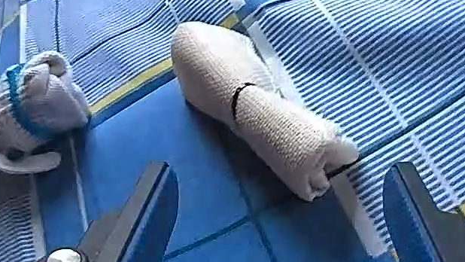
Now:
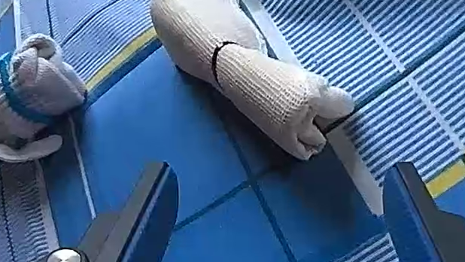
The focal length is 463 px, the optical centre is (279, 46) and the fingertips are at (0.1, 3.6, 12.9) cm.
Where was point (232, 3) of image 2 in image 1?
[248, 47]
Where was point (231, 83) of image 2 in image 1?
[250, 122]
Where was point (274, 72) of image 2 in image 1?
[292, 115]
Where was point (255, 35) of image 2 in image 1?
[269, 80]
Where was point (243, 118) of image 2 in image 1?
[253, 157]
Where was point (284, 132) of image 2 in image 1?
[296, 173]
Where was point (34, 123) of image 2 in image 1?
[37, 138]
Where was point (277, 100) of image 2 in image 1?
[294, 141]
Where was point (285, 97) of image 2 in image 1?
[303, 139]
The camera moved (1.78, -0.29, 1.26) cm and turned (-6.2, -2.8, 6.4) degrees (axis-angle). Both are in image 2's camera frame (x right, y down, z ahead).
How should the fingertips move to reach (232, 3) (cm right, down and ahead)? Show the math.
Match in image 1: (248, 47)
Lens distortion: small
Corrected for the turn = (248, 47) rotated by (6.2, 2.8, -6.4) degrees = (268, -1)
Disparity in x = 268 − 232 = 36 px
Pixels from centre = 268 − 279 = -11 px
Depth = (focal length × move right − pixels from centre × move ahead) ÷ disparity = (463 × 1.78 − (-11) × 1.26) ÷ 36 = (824.14 − (-13.86)) ÷ 36 = 838 ÷ 36 = 23.3 cm
Right of the camera = (x − centre x) × depth ÷ focal length = (232 − 279) × 23.3 ÷ 463 = -2.4 cm
Down from the camera = (y − centre y) × depth ÷ focal length = (3 − 46) × 23.3 ÷ 463 = -2.2 cm
Offset = (right, down, depth) − fingertips = (-2.4, -2.2, 23.3) − (0.1, 3.6, 12.9) = (-2.5, -5.8, 10.4) cm
Between the fingers? no
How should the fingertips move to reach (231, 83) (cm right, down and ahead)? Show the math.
Match in image 1: (250, 122)
Lens distortion: small
Corrected for the turn = (250, 122) rotated by (6.2, 2.8, -6.4) degrees = (279, 73)
Disparity in x = 279 − 231 = 48 px
Pixels from centre = 279 − 279 = 0 px
Depth = (focal length × move right − pixels from centre × move ahead) ÷ disparity = (463 × 1.78 − 0 × 1.26) ÷ 48 = (824.14 − 0) ÷ 48 = 824.14 ÷ 48 = 17.2 cm
Right of the camera = (x − centre x) × depth ÷ focal length = (231 − 279) × 17.2 ÷ 463 = -1.8 cm
Down from the camera = (y − centre y) × depth ÷ focal length = (83 − 46) × 17.2 ÷ 463 = 1.4 cm
Offset = (right, down, depth) − fingertips = (-1.8, 1.4, 17.2) − (0.1, 3.6, 12.9) = (-1.9, -2.2, 4.3) cm
Between the fingers? no
